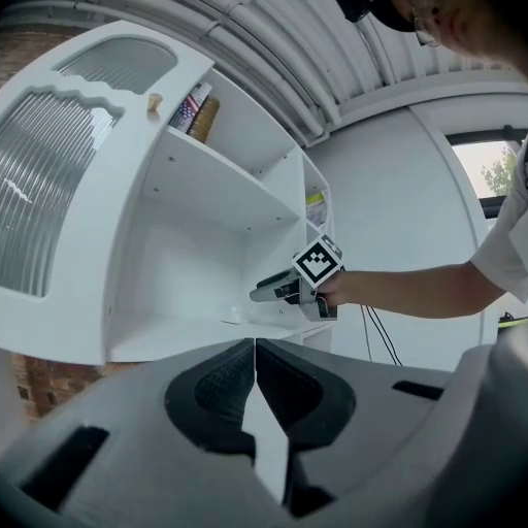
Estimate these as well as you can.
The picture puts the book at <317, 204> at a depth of 676 millimetres.
